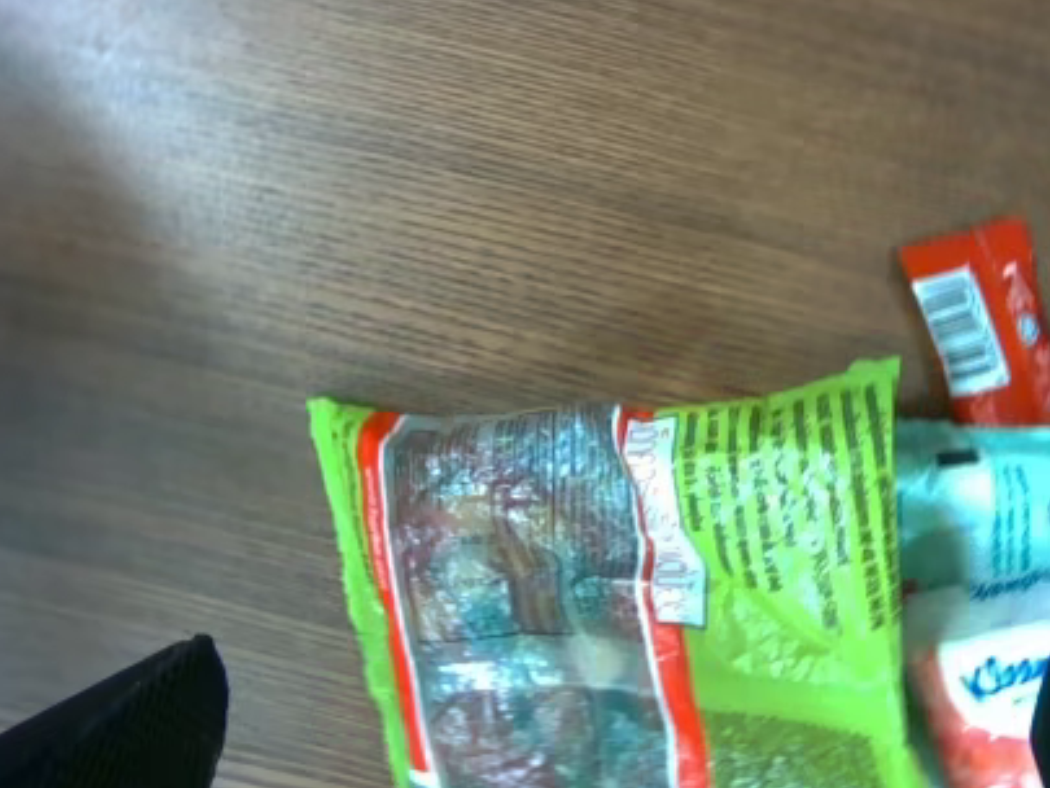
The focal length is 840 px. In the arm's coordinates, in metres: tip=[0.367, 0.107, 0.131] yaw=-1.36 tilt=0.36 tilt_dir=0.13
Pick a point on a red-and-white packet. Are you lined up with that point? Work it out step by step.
Red-and-white packet: at (968, 268)
Spot straight below the gripper: (618, 507)
Error right in the image ~ 0.094 m
Error up in the image ~ 0.056 m
Image right, in the arm's axes = (cos(yaw), sin(yaw)) = (cos(-1.36), sin(-1.36)) = (0.209, -0.978)
Image up, in the arm's axes = (-sin(yaw), cos(yaw)) = (0.978, 0.209)
Move = error right * image right + error up * image up = 0.094 * (0.209, -0.978) + 0.056 * (0.978, 0.209) = (0.074, -0.080) m
New position = tip + move = (0.367, 0.107) + (0.074, -0.080) = (0.441, 0.027) m
Distance to move = sqrt(0.074**2 + (-0.080)**2) = 0.109 m
Lined up (within 0.02 m)? 0.109 >= 0.02, so no
